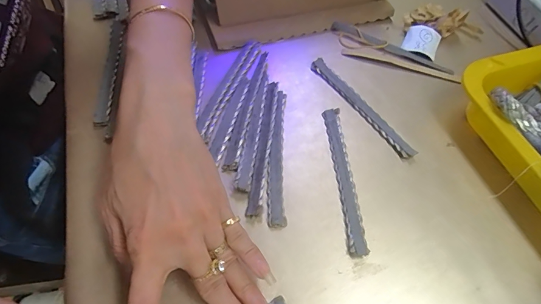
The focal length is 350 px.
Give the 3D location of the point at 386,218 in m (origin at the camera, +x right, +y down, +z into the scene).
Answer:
(0.091, 0.052, 0.276)

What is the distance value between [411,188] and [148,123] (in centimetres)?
21.3

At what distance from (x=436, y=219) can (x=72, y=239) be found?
0.276 m

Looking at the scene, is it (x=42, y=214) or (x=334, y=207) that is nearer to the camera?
(x=334, y=207)

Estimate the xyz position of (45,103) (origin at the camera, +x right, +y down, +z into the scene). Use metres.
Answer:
(-0.231, -0.049, 0.362)

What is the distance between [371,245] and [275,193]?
0.271 ft

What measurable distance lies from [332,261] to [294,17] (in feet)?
0.858

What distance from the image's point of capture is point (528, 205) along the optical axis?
0.939ft

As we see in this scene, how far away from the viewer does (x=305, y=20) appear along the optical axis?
1.278 ft

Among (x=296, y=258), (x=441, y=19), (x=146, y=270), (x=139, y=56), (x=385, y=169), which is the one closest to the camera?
(x=146, y=270)

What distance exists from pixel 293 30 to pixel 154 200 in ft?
0.842

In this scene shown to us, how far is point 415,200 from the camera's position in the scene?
288mm

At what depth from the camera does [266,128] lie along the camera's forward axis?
0.313m

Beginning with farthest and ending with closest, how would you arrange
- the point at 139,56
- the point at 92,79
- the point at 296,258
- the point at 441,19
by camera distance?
the point at 441,19
the point at 92,79
the point at 296,258
the point at 139,56

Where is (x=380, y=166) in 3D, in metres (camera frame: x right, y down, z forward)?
(0.095, 0.013, 0.304)

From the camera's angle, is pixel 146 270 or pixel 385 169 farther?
pixel 385 169

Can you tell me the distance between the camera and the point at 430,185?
29.5 centimetres

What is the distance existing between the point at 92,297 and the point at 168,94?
14.5 centimetres

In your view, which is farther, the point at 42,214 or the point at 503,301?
the point at 42,214

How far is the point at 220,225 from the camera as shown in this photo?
0.233 meters

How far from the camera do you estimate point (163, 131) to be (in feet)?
0.718

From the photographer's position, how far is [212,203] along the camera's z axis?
22.8 cm

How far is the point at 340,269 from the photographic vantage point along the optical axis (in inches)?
10.08
